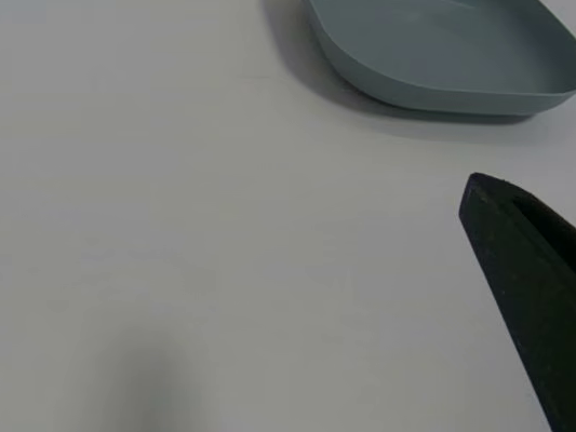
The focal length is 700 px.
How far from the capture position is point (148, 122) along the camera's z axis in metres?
0.276

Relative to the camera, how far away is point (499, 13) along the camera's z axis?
0.405 meters

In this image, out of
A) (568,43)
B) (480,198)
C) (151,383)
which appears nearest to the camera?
(480,198)

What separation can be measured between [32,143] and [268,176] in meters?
0.091

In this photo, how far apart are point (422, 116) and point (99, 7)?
161mm

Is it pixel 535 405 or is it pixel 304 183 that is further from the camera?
pixel 304 183

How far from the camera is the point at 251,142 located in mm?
286

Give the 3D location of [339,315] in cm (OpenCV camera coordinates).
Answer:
(1.5, 3.2, 23.3)

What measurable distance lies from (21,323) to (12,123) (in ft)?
0.310

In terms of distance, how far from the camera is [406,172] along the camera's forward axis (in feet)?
0.979

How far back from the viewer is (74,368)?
7.49 inches

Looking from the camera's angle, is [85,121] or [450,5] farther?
[450,5]

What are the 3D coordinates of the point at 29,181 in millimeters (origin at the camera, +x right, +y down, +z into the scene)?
(-92, -12, 236)

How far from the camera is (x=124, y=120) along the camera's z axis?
0.274 metres

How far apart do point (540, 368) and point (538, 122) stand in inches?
10.40

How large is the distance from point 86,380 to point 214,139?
12.3 centimetres

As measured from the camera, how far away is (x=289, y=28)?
1.180ft

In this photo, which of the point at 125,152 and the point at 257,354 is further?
the point at 125,152

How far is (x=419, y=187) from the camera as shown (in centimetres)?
29.3

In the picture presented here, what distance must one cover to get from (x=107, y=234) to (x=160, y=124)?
66 mm

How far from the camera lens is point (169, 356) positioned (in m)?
0.203

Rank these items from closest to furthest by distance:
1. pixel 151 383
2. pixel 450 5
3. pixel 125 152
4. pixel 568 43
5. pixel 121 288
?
pixel 151 383
pixel 121 288
pixel 125 152
pixel 568 43
pixel 450 5

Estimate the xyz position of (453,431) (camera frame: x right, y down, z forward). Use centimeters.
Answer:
(4.6, 6.2, 21.4)
